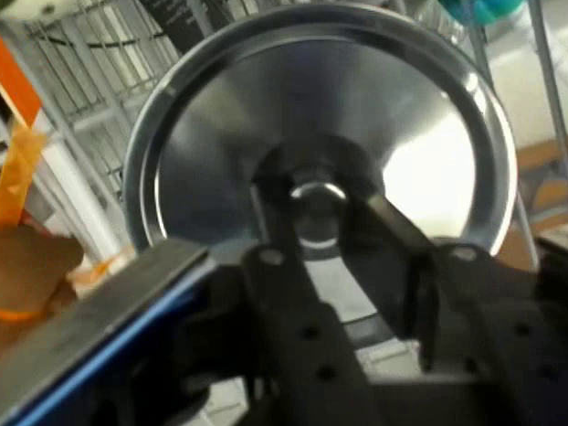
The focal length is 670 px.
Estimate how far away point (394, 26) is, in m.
0.174
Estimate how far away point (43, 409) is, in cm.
8.6
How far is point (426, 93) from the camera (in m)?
0.179
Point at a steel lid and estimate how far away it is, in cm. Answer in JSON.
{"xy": [331, 74], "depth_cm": 17.9}
